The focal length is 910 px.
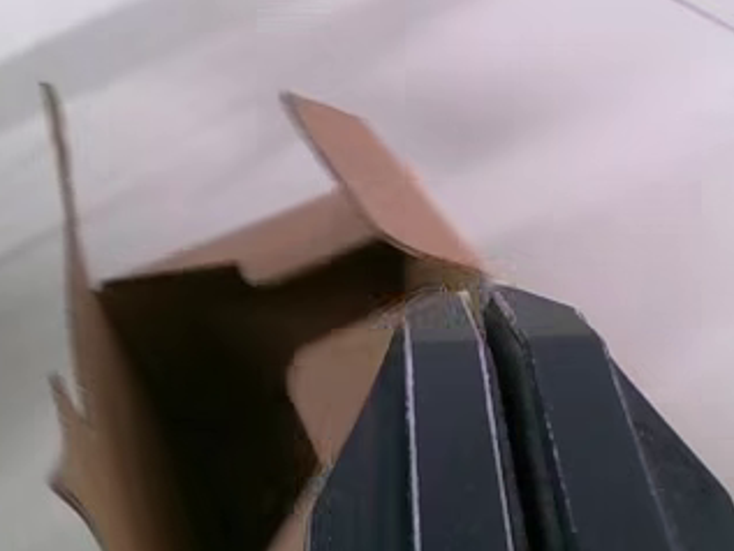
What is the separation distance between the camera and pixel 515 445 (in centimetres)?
6.9

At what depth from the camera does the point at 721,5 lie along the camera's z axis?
343 millimetres

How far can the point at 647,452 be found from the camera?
0.067 metres

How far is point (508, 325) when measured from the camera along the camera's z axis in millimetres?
80

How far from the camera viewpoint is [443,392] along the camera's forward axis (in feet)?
0.233

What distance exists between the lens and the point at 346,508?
6.4cm

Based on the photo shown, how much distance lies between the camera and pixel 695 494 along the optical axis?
65mm

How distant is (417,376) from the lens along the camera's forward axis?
73mm
